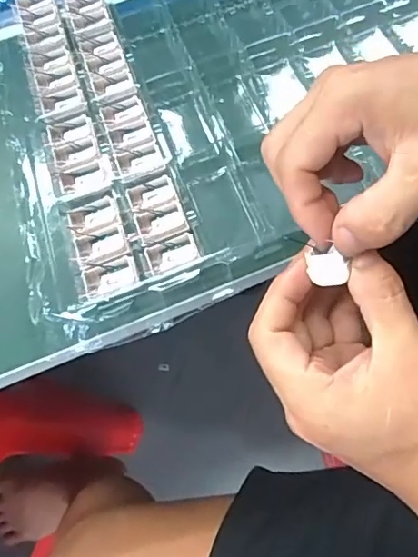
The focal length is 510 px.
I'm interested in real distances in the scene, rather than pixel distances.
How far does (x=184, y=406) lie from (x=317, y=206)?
0.877 metres

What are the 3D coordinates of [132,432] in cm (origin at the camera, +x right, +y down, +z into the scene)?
(-14.0, 27.3, 103.8)

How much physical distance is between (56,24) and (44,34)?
15 millimetres

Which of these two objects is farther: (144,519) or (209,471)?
(209,471)

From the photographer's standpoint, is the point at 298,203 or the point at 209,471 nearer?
the point at 298,203

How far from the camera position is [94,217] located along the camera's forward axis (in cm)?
36.1

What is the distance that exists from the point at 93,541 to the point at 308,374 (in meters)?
0.294

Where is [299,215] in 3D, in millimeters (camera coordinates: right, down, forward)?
(42, -31, 234)

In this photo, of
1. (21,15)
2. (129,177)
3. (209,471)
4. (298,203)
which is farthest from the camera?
(209,471)

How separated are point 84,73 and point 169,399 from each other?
0.767 metres

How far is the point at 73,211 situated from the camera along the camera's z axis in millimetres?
356

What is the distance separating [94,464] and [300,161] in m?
0.747

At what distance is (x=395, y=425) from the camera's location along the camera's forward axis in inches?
8.81

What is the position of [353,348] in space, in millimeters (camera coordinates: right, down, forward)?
(76, 34, 276)

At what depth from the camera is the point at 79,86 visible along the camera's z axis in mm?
396

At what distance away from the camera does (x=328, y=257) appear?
9.48 inches

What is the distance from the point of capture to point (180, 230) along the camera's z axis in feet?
1.124

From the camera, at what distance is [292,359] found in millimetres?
237

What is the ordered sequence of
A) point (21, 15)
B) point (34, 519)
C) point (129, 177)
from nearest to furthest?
point (129, 177)
point (21, 15)
point (34, 519)

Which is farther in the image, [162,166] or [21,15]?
[21,15]

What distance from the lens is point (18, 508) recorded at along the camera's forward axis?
0.842 meters

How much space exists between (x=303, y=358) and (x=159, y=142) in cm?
20.8

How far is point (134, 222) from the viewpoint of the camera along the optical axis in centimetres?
34.8
